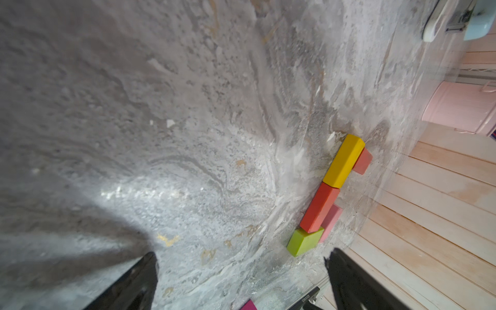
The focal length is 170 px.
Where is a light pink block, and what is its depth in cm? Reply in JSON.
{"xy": [332, 222], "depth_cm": 25.9}
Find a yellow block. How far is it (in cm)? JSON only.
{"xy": [343, 161], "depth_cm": 19.6}
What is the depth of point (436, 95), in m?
0.402
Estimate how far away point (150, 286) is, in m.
0.083
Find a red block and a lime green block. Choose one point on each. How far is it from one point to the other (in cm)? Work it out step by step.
Red block: pixel (319, 208), depth ≈ 20.8 cm
Lime green block: pixel (304, 241), depth ≈ 21.9 cm
Gap in the image plane ≈ 4.4 cm
Depth gap = 21.9 − 20.8 = 1.1 cm
Distance = √(gap in the image plane² + depth gap²) = √(4.4² + 1.1²) = 4.5 cm
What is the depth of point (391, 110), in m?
0.262
